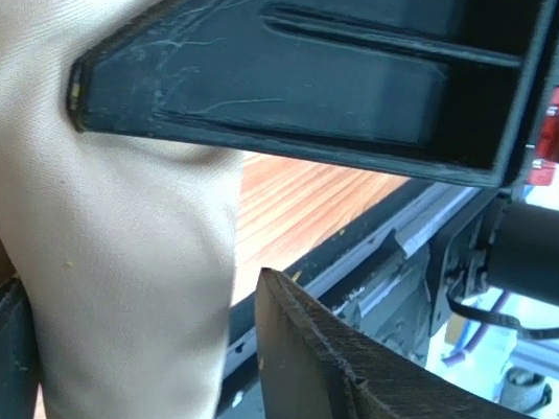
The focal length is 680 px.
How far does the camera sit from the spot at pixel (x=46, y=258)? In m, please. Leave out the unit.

0.121

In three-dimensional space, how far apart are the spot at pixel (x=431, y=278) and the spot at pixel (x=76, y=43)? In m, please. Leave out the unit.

0.353

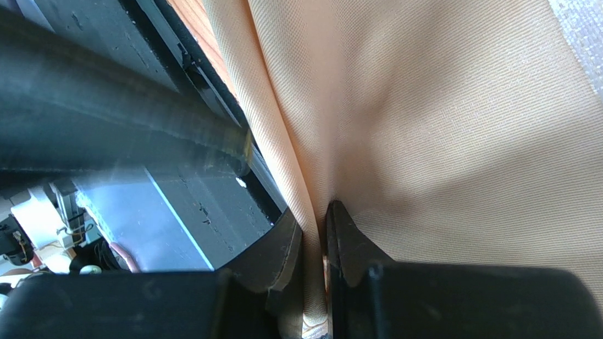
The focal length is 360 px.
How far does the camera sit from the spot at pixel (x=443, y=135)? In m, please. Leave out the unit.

0.100

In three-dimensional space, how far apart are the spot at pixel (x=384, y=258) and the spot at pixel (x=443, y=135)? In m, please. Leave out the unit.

0.040

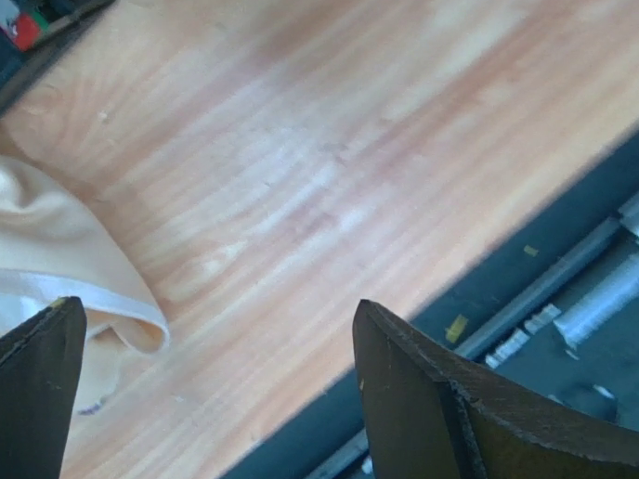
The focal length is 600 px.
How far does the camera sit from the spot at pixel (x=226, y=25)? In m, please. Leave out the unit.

0.233

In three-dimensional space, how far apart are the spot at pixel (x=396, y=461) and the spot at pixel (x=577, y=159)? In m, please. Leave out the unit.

0.212

